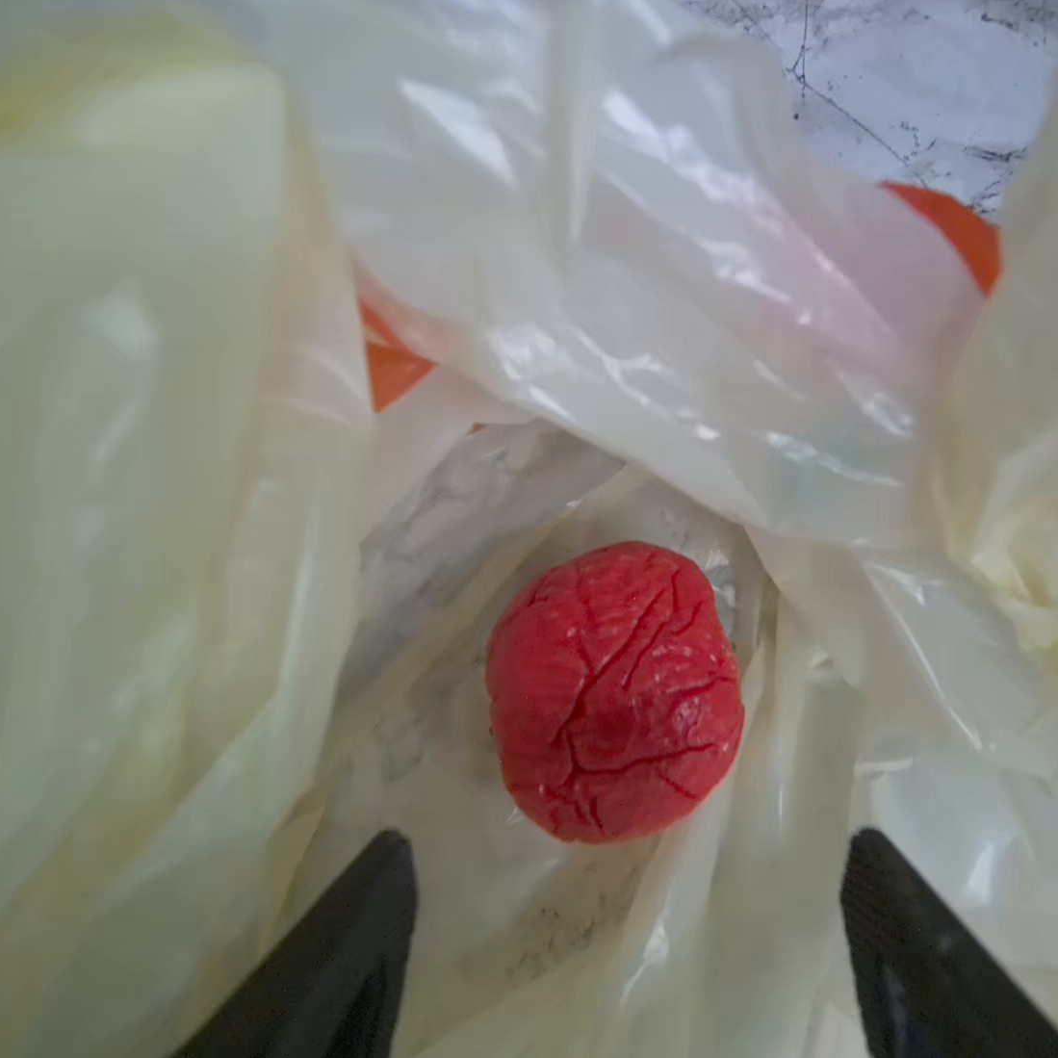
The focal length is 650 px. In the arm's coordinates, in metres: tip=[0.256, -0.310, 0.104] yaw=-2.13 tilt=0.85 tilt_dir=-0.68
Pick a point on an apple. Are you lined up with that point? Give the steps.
Apple: at (611, 692)
Going straight down, the gripper lands at: (590, 830)
Error right in the picture ≈ 0.003 m
Error up in the picture ≈ 0.025 m
Picture right, in the arm's axes = (cos(yaw), sin(yaw)) = (cos(-2.13), sin(-2.13)) = (-0.531, -0.848)
Picture up, in the arm's axes = (-sin(yaw), cos(yaw)) = (0.848, -0.531)
Move = error right · picture right + error up · picture up = 0.003 · (-0.531, -0.848) + 0.025 · (0.848, -0.531) = (0.020, -0.016) m
New position = tip + move = (0.256, -0.310) + (0.020, -0.016) = (0.276, -0.326) m
Length of the move = √(0.020² + (-0.016)²) = 0.026 m
Lined up (within 0.02 m)? 0.026 ≥ 0.02, so no
